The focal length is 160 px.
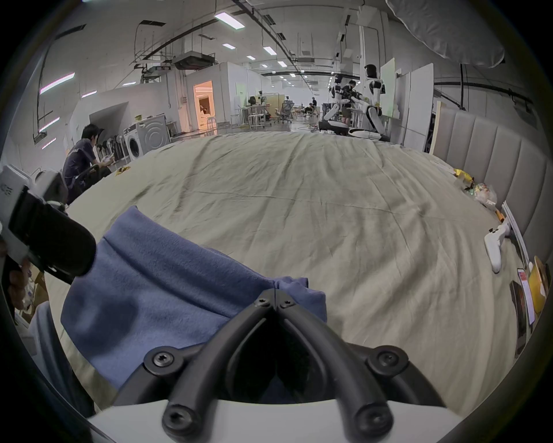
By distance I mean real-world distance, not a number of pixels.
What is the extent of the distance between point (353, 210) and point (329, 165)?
0.19m

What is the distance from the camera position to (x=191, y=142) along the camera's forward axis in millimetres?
826

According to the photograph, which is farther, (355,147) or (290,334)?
(355,147)

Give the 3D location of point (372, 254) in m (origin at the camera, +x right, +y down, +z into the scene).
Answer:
(0.111, 0.038, 0.166)

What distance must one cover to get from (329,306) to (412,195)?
31.4 cm

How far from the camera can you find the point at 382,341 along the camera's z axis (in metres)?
0.09

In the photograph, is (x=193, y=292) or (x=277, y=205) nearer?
(x=193, y=292)

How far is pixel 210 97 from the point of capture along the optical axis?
5.25m

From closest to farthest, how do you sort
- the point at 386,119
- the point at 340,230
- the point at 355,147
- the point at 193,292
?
the point at 193,292, the point at 340,230, the point at 355,147, the point at 386,119

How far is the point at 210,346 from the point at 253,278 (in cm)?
6.9

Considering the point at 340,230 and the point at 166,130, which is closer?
the point at 340,230

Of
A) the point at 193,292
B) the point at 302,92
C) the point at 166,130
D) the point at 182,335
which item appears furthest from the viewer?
the point at 302,92

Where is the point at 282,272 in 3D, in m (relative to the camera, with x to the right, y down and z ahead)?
(0.005, 0.049, 0.155)

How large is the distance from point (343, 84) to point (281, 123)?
9.333 ft

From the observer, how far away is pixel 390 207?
9.38 inches

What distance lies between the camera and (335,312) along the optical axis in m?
0.12

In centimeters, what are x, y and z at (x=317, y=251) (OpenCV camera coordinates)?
(4.5, 3.2, 17.5)

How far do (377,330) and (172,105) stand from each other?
27.642 ft

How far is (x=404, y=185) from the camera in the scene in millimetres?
306

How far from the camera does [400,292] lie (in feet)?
0.41

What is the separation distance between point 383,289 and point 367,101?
2812 millimetres

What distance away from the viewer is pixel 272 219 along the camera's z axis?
0.716 ft

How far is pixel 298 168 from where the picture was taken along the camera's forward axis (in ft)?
1.19
